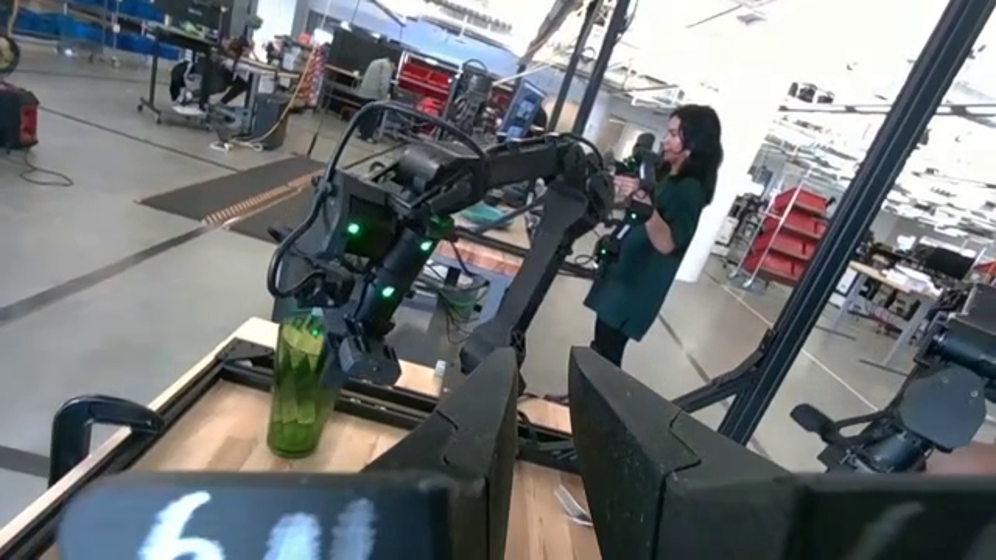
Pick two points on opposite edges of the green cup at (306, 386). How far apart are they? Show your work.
True size ≈ 6.4 cm
Edge pixels: (274, 384), (331, 389)
Apparent size = √((331 - 274)² + (389 - 384)²) = 57 px
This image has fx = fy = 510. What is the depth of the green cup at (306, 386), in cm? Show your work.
Depth = focal length × true size / apparent size = 510 × 6.4 / 57 = 57.3 cm
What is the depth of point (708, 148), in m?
1.813
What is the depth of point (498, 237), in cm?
197.9
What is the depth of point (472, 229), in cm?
192.7
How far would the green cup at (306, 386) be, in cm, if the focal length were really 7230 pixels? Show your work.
Depth = focal length × true size / apparent size = 7230 × 6.4 / 57 = 811.8 cm
